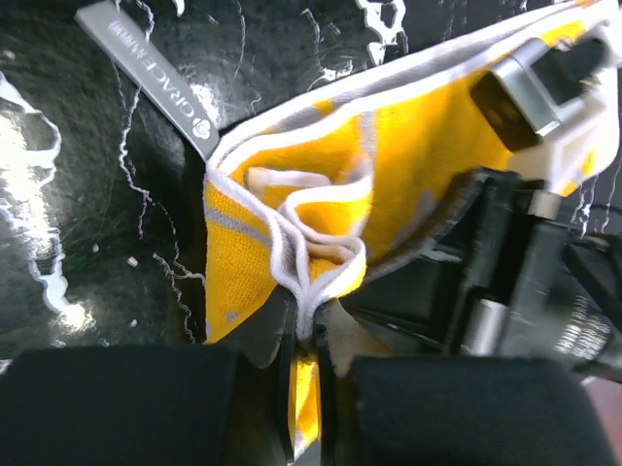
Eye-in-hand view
Find the distance between pixel 90,86 and the camera.
5.3 in
how far between pixel 90,86 and pixel 487,235
6.2 in
What's the distance to pixel 487,235 from the camera position?
5.8 in
the depth at pixel 110,325?
6.6 in
